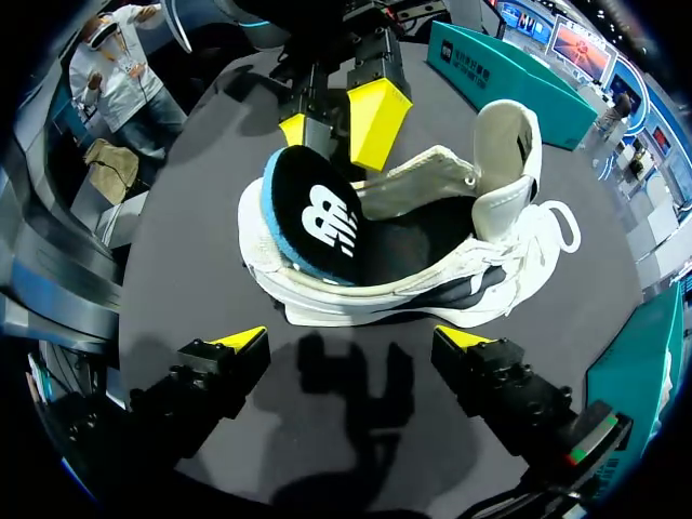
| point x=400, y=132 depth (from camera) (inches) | 11.8 |
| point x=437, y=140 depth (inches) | 11.5 |
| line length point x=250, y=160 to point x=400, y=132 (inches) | 8.6 |
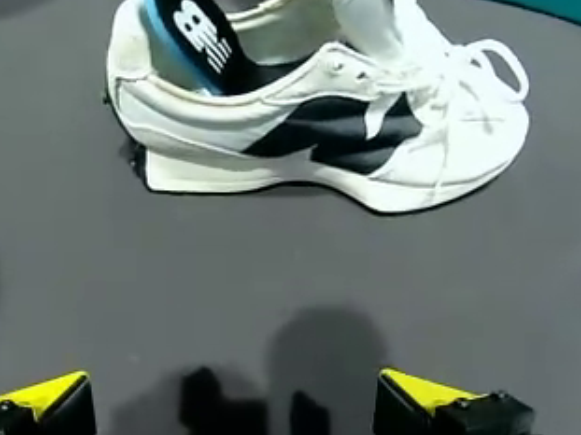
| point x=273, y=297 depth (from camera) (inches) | 9.4 |
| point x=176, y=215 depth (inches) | 10.1 |
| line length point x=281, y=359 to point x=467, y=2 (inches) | 17.3 |
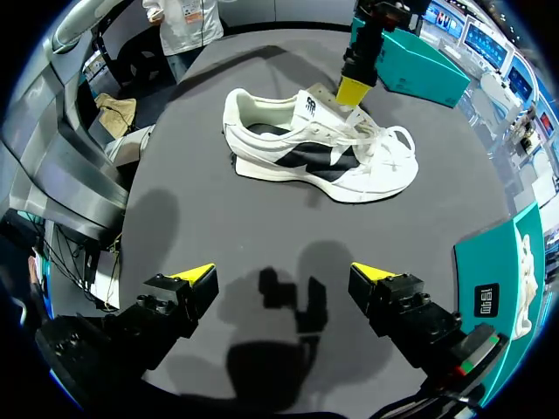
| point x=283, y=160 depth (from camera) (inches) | 9.5 |
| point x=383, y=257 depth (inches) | 8.8 |
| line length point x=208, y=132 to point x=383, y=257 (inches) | 14.9 |
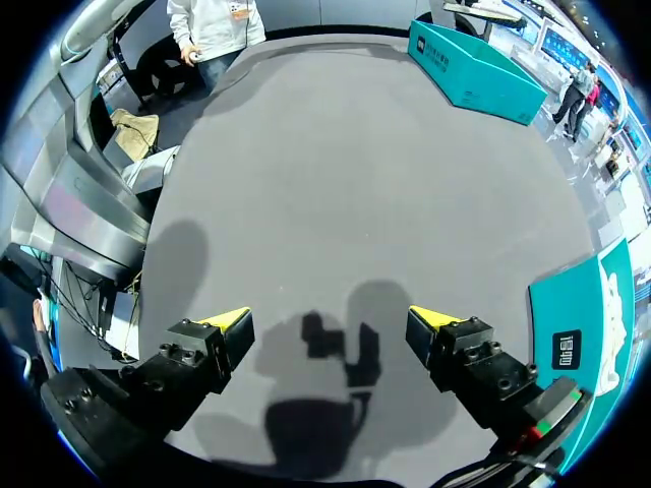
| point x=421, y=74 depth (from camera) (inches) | 17.2 |
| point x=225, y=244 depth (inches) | 10.5 |
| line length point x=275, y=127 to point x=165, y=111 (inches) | 103.5 |
